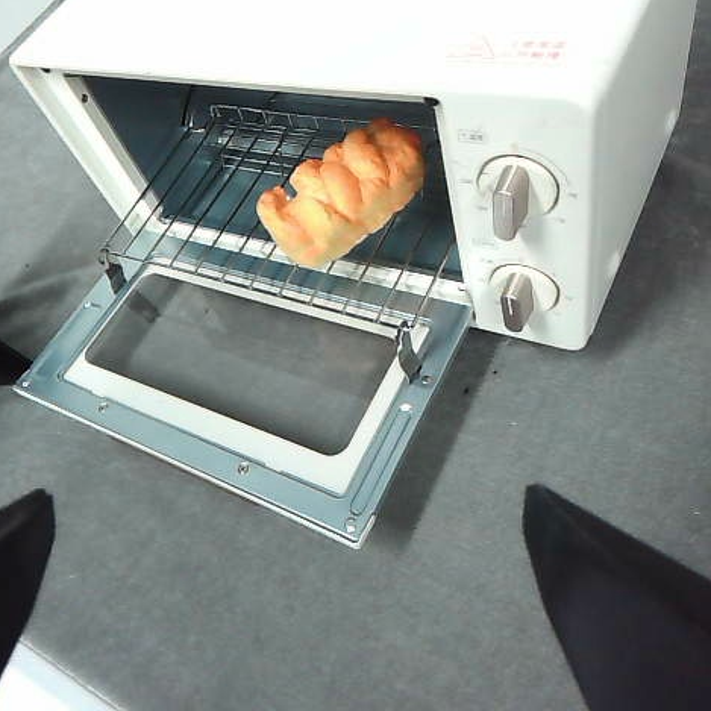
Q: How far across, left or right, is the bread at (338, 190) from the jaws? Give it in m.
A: Should be 0.029 m to the right.
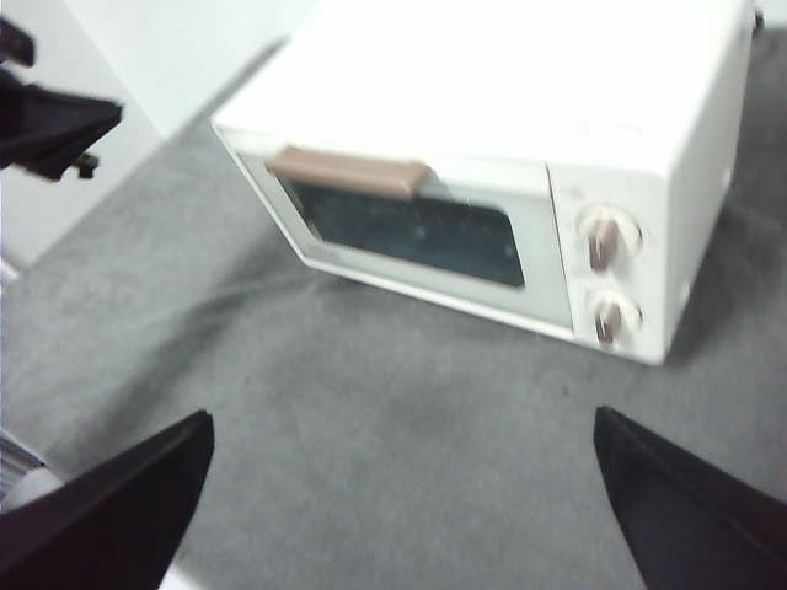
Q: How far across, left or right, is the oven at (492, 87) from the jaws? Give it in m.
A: Should be 0.058 m to the right.
